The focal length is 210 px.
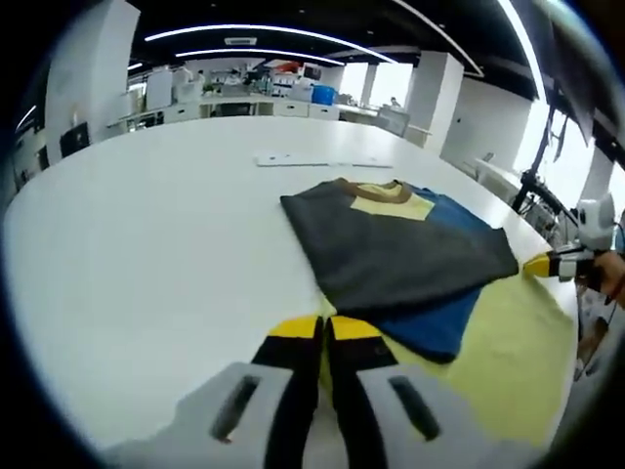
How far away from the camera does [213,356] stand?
0.10m

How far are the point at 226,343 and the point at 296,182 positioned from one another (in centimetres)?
23.4

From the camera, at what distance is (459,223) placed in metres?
0.27

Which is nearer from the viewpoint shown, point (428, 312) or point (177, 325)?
point (177, 325)

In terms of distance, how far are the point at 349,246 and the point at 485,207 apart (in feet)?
1.47

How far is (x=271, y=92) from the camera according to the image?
4513 millimetres

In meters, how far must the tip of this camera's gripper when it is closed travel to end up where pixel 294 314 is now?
0.02

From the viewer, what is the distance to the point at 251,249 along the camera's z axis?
0.17 metres

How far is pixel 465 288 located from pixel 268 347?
0.629 feet

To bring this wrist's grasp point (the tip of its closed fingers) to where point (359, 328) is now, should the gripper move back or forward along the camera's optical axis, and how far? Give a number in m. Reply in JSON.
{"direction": "back", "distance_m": 0.027}

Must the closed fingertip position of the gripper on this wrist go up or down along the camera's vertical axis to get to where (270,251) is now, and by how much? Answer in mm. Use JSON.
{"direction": "up", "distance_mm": 33}

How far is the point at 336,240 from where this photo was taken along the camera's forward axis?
0.19 m

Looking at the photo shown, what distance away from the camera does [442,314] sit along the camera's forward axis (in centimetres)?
14.1

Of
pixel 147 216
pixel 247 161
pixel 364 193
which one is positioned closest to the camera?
pixel 147 216

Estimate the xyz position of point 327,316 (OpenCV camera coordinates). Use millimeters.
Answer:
(4, 56, 129)

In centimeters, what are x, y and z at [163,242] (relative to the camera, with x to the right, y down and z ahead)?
(-15.0, 1.1, 15.3)

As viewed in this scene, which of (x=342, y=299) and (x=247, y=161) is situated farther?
(x=247, y=161)

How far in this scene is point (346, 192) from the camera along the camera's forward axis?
27.6 centimetres

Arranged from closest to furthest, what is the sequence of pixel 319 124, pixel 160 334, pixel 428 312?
pixel 160 334 < pixel 428 312 < pixel 319 124

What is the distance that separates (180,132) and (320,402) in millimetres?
721

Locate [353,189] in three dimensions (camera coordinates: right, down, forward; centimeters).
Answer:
(4.5, -6.0, 28.7)

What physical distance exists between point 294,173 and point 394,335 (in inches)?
10.56

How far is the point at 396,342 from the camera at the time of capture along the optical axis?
0.12 m

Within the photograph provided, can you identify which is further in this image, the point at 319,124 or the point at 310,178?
the point at 319,124

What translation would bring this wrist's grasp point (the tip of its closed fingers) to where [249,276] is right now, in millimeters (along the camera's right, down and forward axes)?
(-53, -16, 25)

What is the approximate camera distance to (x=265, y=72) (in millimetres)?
4330

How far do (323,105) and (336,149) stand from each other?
7.253 ft
